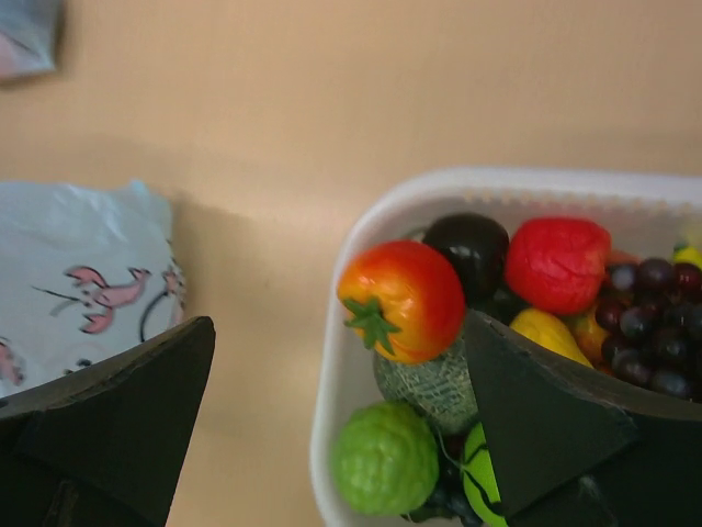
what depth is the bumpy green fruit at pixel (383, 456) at 27.0 cm
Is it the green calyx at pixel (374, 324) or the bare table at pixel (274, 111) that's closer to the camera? the green calyx
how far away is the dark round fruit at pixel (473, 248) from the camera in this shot 28.8 cm
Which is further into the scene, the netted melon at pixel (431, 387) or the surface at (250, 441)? the surface at (250, 441)
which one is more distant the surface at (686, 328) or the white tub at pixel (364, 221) the white tub at pixel (364, 221)
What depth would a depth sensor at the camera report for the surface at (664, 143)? 36.0 cm
